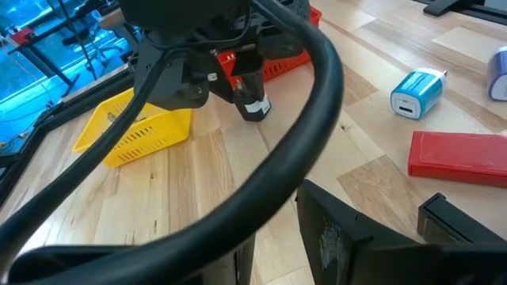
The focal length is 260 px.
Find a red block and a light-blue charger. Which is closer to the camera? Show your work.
Red block: pixel (463, 157), depth ≈ 17.2 cm
Light-blue charger: pixel (416, 95), depth ≈ 20.9 cm
Comparison: 17.2 < 20.9
Closer to the camera: red block
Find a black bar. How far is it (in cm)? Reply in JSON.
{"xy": [446, 226], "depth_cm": 13.5}
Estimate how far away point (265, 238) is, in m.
0.207
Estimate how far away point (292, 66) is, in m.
0.356
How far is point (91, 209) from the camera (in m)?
0.324
